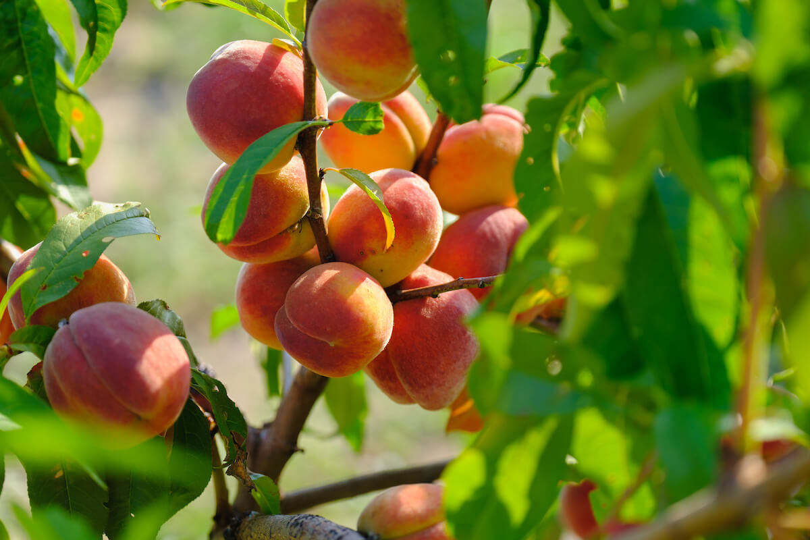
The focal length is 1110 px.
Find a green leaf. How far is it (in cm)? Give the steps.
Location: (78, 248)
Opposite edges: (21, 296), (137, 202)
Span in pixels = sqrt((137 - 21)^2 + (296 - 202)^2) = 149 px
Real span: about 7.7 cm
Distance from the camera = focal length * real span / span in pixels = 1110 * 7.7 / 149 = 57.4 cm
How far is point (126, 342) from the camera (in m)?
0.513
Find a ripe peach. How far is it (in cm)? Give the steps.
Location: (117, 370)
Opposite edges: (49, 344), (187, 396)
Span in pixels = sqrt((187 - 49)^2 + (396 - 344)^2) = 147 px
Real span: about 6.8 cm
Distance from the camera = focal length * real span / span in pixels = 1110 * 6.8 / 147 = 51.3 cm
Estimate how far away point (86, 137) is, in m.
0.755
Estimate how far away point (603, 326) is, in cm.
44.1
